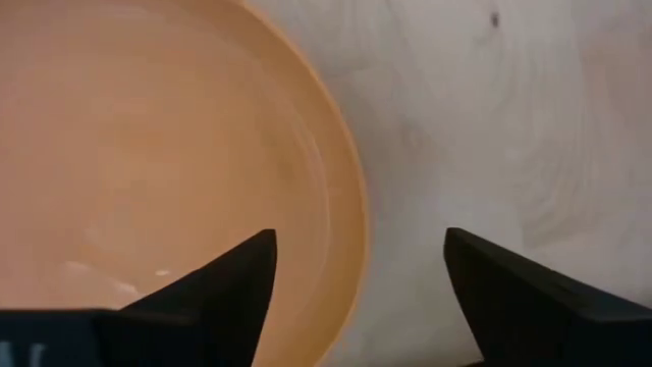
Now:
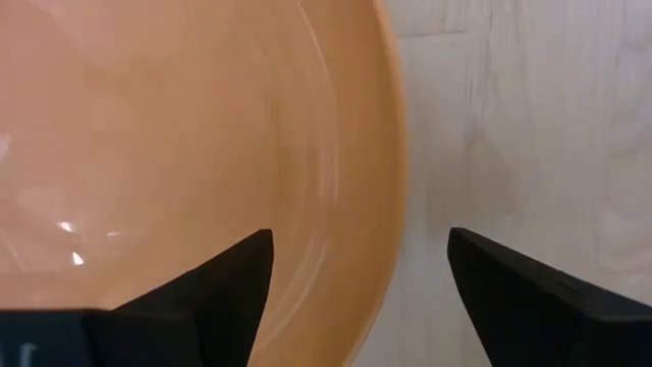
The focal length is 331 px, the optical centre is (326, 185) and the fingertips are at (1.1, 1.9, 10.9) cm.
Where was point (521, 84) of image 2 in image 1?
[424, 88]
